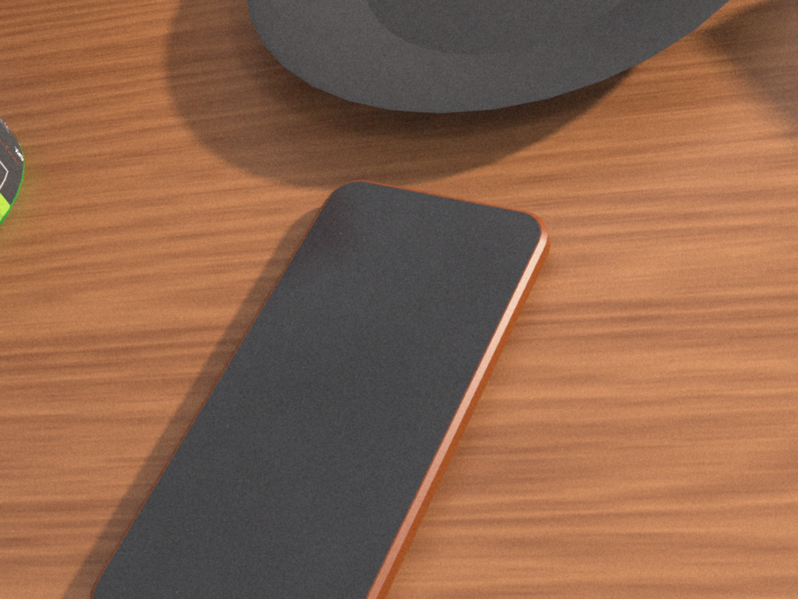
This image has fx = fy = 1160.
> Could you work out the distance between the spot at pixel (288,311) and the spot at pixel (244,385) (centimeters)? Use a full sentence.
Measured in 3D, the distance from the spot at pixel (288,311) to the spot at pixel (244,385) is 2.8 cm.
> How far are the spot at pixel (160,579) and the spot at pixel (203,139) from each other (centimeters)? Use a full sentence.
A straight line from the spot at pixel (160,579) to the spot at pixel (203,139) would be 17.5 cm long.
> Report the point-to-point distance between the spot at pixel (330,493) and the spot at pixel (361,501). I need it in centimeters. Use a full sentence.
From the spot at pixel (330,493) to the spot at pixel (361,501) it is 1.0 cm.
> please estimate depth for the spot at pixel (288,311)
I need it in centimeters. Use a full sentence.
The range from the camera to the spot at pixel (288,311) is 35.4 cm.
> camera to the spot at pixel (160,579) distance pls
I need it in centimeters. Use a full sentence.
Seen from the camera, the spot at pixel (160,579) lies at a depth of 31.0 cm.
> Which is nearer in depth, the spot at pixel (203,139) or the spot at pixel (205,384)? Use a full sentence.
Measured from the camera, the closer of the spot at pixel (203,139) and the spot at pixel (205,384) is the spot at pixel (205,384).
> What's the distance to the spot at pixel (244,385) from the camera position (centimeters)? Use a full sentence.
The range from the camera to the spot at pixel (244,385) is 34.1 cm.
